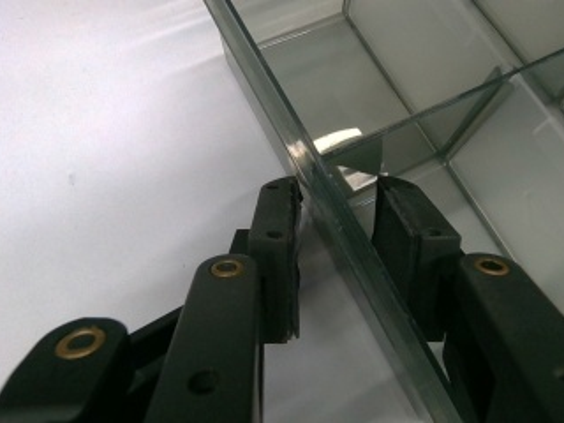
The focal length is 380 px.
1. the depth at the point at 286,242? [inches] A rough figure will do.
3
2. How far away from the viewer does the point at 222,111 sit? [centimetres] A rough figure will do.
13
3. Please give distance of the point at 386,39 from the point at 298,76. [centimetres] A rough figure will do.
3
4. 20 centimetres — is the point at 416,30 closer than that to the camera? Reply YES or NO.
YES.
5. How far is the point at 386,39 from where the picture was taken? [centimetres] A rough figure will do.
12
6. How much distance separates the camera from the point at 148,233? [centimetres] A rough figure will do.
11
